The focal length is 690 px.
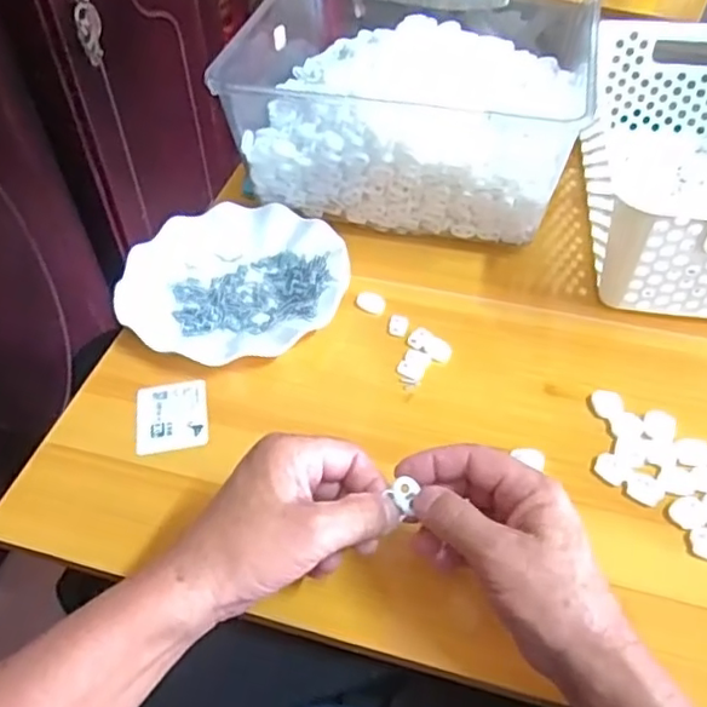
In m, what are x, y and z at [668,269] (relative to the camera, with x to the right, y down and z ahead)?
(0.233, -0.062, 0.510)

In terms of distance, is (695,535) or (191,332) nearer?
(695,535)

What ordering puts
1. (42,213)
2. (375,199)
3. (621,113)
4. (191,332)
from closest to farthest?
(191,332), (375,199), (621,113), (42,213)

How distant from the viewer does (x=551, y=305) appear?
1.879ft

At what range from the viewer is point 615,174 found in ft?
2.204

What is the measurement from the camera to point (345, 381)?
1.711 ft

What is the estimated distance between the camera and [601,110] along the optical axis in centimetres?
70.9

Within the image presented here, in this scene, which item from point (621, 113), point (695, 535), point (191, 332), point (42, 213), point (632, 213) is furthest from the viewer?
point (42, 213)

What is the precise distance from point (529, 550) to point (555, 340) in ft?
0.817

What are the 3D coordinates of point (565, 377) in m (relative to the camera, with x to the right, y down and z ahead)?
(0.160, 0.018, 0.519)

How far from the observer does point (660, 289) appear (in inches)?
20.78

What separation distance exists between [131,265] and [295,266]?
139 mm

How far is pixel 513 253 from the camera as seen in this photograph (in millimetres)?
613

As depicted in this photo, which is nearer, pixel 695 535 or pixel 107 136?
pixel 695 535

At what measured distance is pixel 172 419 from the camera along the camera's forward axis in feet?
1.644

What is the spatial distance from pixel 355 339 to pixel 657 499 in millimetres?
246

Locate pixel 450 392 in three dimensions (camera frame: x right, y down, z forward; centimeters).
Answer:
(7.2, 2.9, 50.9)

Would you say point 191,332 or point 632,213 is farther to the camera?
point 191,332

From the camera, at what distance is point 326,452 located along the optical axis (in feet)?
1.248

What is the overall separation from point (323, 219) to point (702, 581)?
40.0cm

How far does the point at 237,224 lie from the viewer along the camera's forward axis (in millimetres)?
624

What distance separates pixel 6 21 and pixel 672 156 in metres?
0.703

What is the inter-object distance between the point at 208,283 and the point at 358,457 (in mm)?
268
